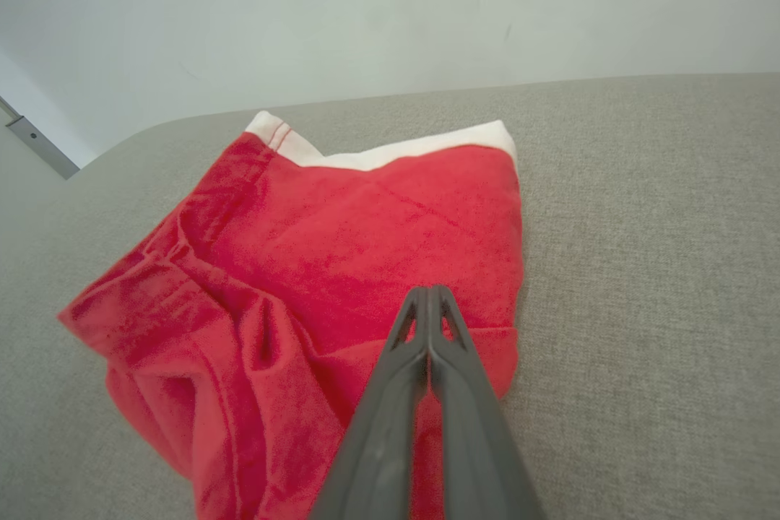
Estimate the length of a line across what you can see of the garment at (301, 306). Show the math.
True size ≈ 20.2 cm
Edges: (128, 421), (513, 166)
Apparent size = sqrt((513 - 128)^2 + (421 - 166)^2) = 462 px
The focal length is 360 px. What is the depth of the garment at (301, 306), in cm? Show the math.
Distance = focal length * true size / apparent size = 360 * 20.2 / 462 = 15.7 cm
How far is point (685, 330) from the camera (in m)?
0.138
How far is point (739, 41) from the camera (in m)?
0.366
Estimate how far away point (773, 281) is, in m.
0.142
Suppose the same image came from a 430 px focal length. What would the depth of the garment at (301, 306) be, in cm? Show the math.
Distance = focal length * true size / apparent size = 430 * 20.2 / 462 = 18.8 cm
